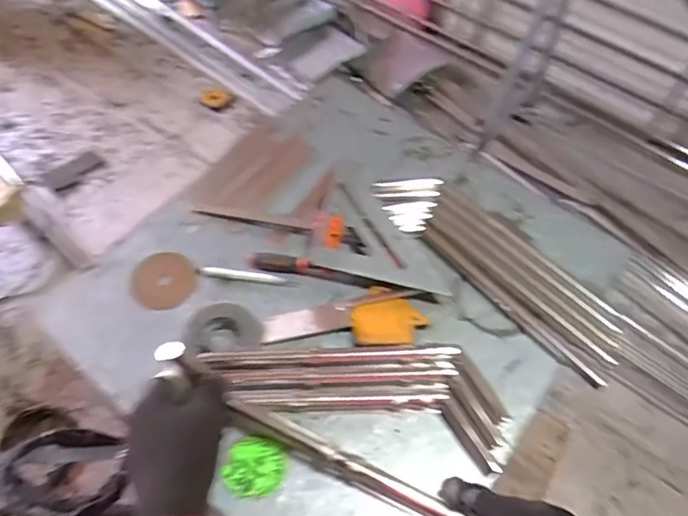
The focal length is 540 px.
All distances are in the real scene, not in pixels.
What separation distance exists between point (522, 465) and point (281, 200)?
68.7 cm

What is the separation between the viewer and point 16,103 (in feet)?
7.238

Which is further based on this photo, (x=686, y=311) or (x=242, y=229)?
(x=686, y=311)

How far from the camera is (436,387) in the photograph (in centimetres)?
61.7

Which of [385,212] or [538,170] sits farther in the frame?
[538,170]

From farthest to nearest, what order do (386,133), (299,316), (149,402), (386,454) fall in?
(386,133)
(299,316)
(386,454)
(149,402)

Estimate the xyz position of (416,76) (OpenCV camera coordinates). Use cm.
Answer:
(30.7, -77.4, 228.7)

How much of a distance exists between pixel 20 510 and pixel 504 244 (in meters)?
0.864

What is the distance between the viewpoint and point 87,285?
681mm

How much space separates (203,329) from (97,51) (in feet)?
6.936

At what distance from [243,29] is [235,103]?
55.6 cm

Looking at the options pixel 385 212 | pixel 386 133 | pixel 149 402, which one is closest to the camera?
pixel 149 402

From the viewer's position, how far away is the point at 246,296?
2.260 feet

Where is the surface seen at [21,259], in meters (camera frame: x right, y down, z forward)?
(-1.090, 0.007, 1.813)

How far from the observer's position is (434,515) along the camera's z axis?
0.543 m

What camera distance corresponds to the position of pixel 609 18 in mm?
1898

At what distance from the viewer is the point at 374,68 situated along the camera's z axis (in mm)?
2284

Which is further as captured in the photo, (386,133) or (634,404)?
(634,404)

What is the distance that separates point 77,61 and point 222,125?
0.762 m

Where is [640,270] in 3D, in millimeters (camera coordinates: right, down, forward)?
(1018, 42, 1842)

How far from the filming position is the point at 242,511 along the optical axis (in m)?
0.552

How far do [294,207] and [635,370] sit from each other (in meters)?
1.386

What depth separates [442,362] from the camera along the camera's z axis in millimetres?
637
